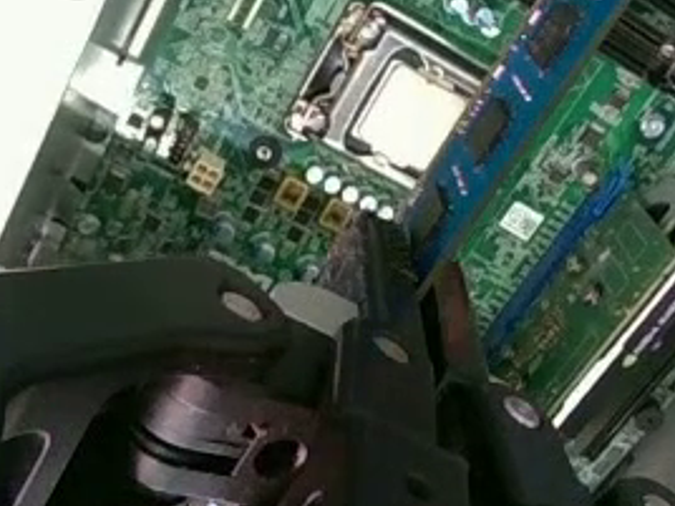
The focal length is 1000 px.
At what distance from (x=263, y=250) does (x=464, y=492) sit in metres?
0.269

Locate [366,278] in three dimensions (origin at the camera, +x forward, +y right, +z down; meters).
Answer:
(0.148, 0.004, 0.004)

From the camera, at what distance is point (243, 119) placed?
1.154 feet

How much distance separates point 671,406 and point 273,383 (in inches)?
12.82

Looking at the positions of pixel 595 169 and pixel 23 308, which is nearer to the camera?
pixel 23 308

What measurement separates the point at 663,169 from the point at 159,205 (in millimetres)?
181

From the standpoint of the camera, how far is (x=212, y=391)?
4.46 inches

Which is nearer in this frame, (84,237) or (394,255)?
(394,255)

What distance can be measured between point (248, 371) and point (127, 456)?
0.018 m

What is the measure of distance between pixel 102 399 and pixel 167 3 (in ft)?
0.842

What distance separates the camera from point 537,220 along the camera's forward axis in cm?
37.0

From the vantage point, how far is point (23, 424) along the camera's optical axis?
0.093 m

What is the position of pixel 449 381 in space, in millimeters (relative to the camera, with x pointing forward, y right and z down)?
(134, 15, 17)

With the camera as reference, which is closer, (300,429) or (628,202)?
(300,429)

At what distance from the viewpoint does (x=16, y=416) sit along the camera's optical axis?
91mm

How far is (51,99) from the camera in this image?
205mm

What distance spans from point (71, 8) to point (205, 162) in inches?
6.03

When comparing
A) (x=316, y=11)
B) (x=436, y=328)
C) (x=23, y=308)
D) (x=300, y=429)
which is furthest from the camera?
(x=316, y=11)

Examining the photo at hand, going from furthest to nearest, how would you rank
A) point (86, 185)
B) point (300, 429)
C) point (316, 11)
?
point (86, 185)
point (316, 11)
point (300, 429)

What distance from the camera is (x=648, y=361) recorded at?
0.386 metres

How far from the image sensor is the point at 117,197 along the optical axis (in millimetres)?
364

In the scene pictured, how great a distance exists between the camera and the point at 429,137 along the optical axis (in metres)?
0.350

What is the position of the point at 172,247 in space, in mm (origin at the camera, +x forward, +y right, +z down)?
(372, -61, -1)
